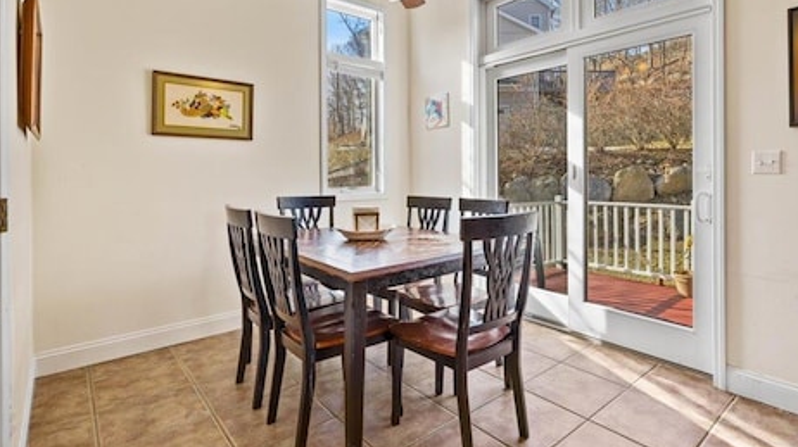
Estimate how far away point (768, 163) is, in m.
2.309
